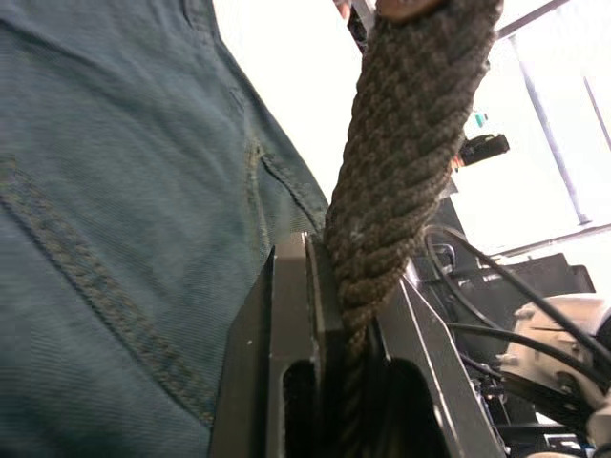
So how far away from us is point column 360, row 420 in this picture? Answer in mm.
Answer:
63 millimeters
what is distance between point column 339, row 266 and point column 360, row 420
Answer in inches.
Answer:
1.0 inches
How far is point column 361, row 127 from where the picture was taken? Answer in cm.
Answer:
6.9 centimeters
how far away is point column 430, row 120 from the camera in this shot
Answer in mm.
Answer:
61 millimeters
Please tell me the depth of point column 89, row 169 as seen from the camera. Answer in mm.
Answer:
131 millimeters
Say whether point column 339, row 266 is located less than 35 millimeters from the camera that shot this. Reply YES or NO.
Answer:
NO
